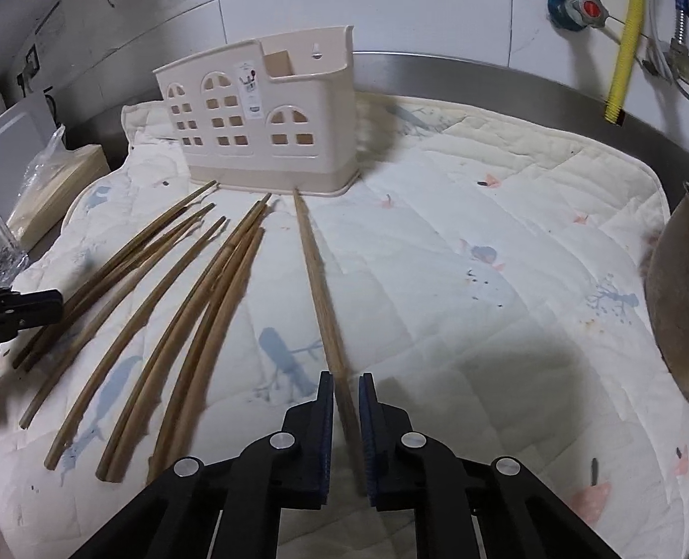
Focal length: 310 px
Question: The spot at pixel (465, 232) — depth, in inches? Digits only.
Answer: 9

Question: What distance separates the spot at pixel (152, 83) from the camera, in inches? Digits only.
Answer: 14

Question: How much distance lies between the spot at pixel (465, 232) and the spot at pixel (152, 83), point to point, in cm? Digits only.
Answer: 51

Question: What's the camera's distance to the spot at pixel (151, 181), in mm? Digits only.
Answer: 328

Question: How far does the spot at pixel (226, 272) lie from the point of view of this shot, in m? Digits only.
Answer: 0.20

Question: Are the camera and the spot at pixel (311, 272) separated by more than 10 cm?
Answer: Yes.

